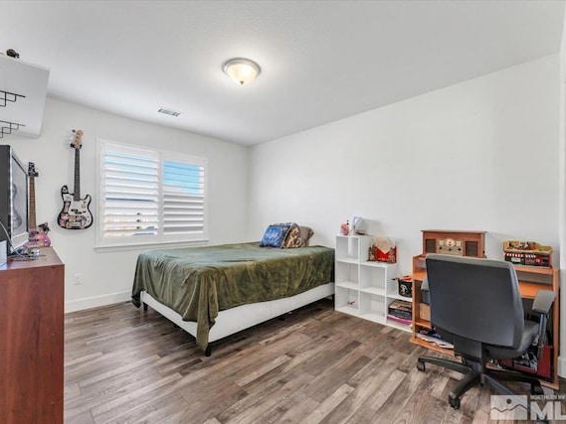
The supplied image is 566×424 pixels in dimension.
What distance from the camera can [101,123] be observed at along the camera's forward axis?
3.46 meters

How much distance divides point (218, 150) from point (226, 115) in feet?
4.01

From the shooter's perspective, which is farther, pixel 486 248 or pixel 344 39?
pixel 486 248

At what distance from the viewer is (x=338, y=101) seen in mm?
3221

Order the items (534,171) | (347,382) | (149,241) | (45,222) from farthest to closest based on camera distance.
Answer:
(149,241) → (45,222) → (534,171) → (347,382)

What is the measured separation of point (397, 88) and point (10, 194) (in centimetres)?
326

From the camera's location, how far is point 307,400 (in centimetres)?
177

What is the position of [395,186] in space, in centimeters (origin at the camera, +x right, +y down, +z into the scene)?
(135, -31, 326)

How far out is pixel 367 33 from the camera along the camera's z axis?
2030 millimetres

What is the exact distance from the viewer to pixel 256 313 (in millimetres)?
2687

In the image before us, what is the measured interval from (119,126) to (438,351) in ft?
14.8

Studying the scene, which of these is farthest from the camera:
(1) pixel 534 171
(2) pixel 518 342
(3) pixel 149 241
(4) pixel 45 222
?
(3) pixel 149 241

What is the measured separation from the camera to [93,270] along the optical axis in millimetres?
3384

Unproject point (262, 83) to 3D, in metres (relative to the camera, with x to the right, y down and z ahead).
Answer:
(-0.22, -1.33, 2.76)

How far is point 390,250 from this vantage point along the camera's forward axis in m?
3.22

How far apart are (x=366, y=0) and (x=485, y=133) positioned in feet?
5.92

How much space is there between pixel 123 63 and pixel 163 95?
2.15ft

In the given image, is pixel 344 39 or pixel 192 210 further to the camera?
pixel 192 210

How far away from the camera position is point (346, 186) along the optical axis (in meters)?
3.72

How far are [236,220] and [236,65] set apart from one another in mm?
3116

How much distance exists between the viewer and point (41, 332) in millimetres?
1148

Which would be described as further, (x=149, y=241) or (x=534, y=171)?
(x=149, y=241)

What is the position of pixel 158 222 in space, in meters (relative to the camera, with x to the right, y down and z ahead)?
(-1.87, 0.16, 3.96)
